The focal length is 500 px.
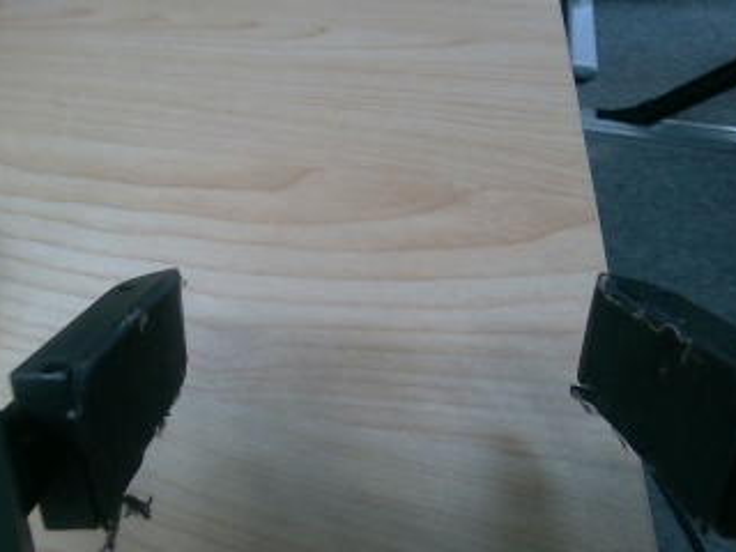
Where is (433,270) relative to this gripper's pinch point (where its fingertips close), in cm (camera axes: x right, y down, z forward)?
(1.8, -0.8, 3.4)

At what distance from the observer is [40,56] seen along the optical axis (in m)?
0.211

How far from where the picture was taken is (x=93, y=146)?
6.88 inches

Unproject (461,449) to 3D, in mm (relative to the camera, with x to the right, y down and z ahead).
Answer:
(21, 40, 116)

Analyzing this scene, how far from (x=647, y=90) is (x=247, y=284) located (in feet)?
3.813

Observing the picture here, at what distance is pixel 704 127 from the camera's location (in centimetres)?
107.2

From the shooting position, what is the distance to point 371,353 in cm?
12.9

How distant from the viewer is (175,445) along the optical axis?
0.367ft

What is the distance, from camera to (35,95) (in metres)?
0.192

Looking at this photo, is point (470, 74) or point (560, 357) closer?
point (560, 357)

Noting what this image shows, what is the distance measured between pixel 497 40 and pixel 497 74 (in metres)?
0.029

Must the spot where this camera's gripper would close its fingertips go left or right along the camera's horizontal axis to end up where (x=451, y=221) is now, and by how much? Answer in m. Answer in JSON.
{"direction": "right", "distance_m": 0.025}

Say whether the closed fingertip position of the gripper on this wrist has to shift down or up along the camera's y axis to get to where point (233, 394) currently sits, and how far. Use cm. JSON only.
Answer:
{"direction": "down", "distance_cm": 2.3}

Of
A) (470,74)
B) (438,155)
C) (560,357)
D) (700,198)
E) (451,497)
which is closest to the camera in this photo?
(451,497)

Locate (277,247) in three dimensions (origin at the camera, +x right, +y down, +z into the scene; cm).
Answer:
(-2.8, -0.9, 15.0)

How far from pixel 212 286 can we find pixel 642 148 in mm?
1094

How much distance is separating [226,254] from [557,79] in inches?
6.15

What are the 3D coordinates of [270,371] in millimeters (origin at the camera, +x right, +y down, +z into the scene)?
(-25, 24, 125)

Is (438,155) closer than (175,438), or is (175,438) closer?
(175,438)

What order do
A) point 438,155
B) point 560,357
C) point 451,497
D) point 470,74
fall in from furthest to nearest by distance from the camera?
1. point 470,74
2. point 438,155
3. point 560,357
4. point 451,497

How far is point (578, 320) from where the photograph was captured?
0.139 metres

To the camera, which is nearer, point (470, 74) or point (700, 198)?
point (470, 74)

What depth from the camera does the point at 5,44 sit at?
215 millimetres

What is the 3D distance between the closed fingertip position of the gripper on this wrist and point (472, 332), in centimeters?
3.6

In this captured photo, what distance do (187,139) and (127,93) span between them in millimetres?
42

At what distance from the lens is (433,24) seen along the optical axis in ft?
0.783
